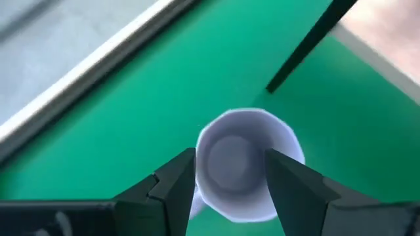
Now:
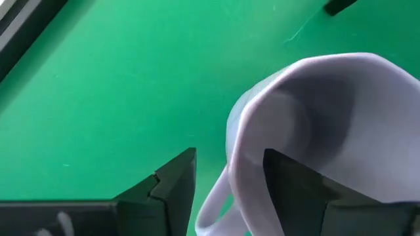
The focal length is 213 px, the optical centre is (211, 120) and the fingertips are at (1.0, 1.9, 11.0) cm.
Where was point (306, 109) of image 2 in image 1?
[256, 150]
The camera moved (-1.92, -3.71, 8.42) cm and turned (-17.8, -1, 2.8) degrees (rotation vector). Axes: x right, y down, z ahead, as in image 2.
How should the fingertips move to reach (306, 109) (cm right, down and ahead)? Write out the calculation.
In image 1: (256, 150)
Lens distortion: small
With the camera's turn undone = (256, 150) rotated by (17.8, 1, -2.8) degrees = (260, 81)
Shift in x = 260 − 306 = -46 px
Pixels from centre = 260 − 211 = 49 px
Depth = (focal length × move right − pixels from centre × move ahead) / shift = (213 × (-1.92) − 49 × 8.42) / (-46) = (-408.96 − 412.58) / (-46) = -821.54 / (-46) = 17.9 cm
Right of the camera = (x − centre x) × depth / focal length = (306 − 211) × 17.9 / 213 = 8.0 cm
Down from the camera = (y − centre y) × depth / focal length = (109 − 120) × 17.9 / 213 = -0.9 cm
From the fingertips = (right, down, depth) − fingertips = (8.0, -0.9, 17.9) − (1.0, 1.9, 11.0) = (7.0, -2.8, 6.9) cm
Would the fingertips close on that exact spot? no
